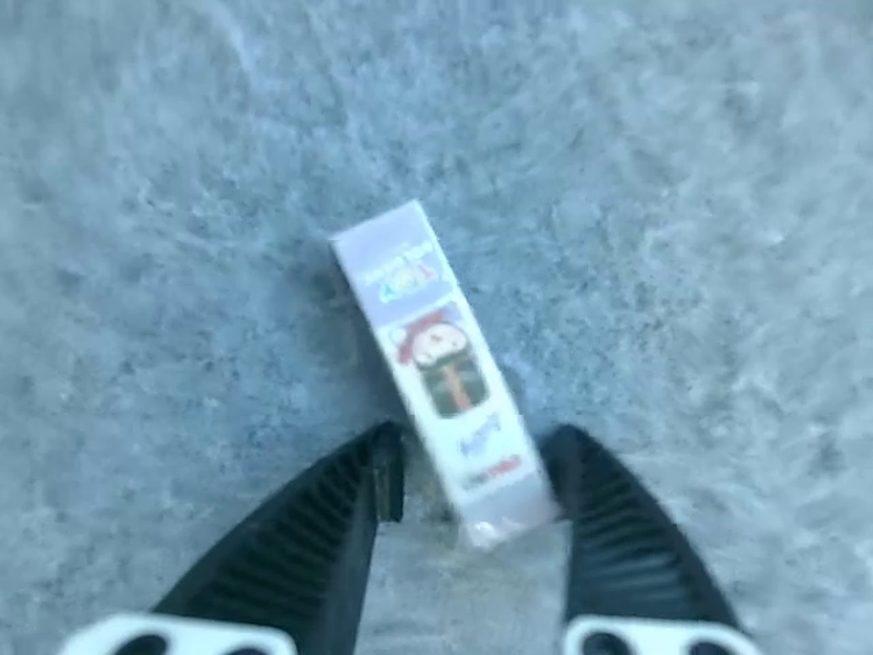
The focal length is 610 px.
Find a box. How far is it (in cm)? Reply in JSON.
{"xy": [453, 389], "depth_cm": 10.1}
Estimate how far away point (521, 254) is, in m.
0.12
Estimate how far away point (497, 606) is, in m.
0.12
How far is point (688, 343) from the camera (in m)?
0.12
